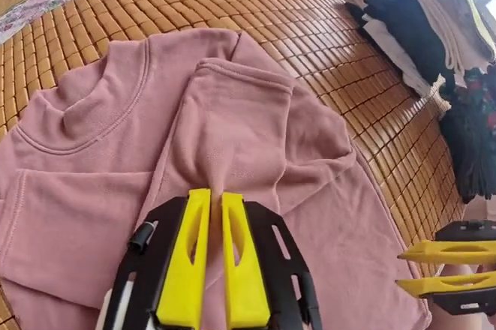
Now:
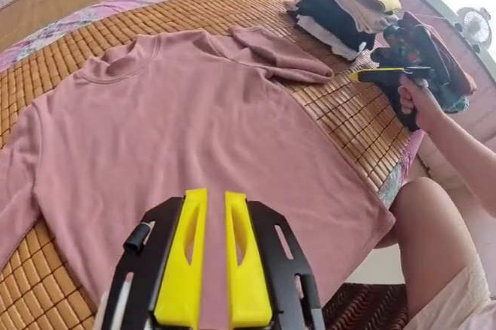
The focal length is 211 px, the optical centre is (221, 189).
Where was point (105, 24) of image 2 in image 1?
[78, 6]
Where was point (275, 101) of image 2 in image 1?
[343, 197]
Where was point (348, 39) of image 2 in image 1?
[427, 69]
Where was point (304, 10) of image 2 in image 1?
[375, 12]
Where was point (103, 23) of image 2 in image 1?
[76, 5]
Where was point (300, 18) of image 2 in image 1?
[368, 21]
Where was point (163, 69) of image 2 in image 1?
[157, 117]
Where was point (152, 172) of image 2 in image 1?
out of view
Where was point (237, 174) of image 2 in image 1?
out of view
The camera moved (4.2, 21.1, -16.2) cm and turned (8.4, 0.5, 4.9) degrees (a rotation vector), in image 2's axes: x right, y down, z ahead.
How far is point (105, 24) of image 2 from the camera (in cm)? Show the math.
Match in image 1: (78, 6)
Lens distortion: too large to triangulate
Depth by eye ~ 47.0 cm
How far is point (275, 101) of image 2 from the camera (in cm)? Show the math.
Match in image 1: (343, 197)
Lens distortion: too large to triangulate
Depth by eye ~ 40.0 cm
